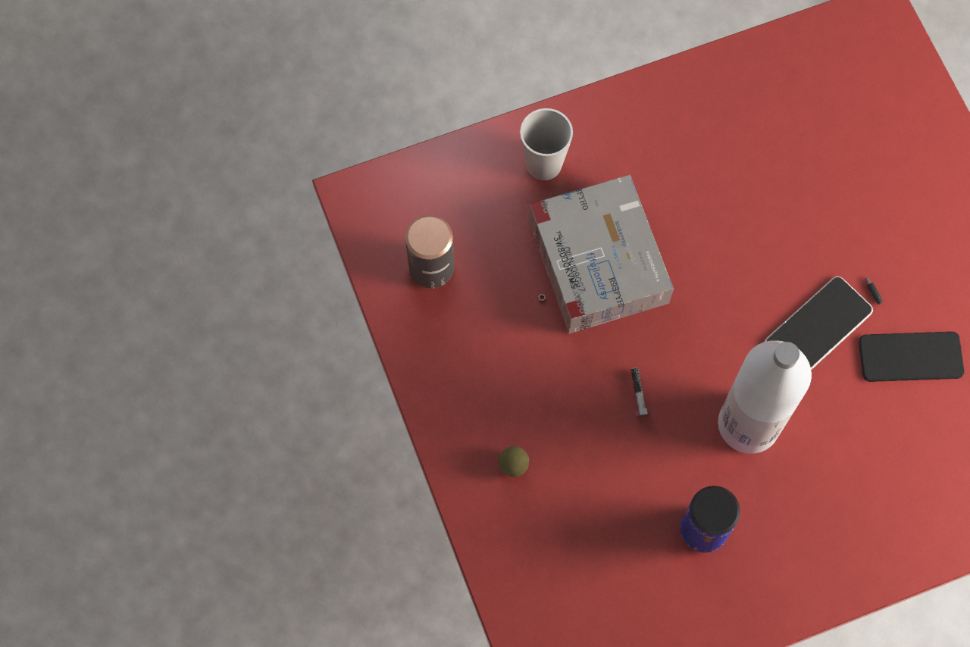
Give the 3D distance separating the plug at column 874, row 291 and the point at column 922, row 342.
about 0.3 feet
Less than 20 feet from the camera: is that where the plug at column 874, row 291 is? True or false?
true
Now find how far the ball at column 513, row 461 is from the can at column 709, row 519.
about 0.9 feet
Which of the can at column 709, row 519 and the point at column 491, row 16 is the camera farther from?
the point at column 491, row 16
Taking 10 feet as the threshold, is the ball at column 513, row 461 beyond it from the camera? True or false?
false
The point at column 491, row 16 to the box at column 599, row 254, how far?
about 4.4 feet
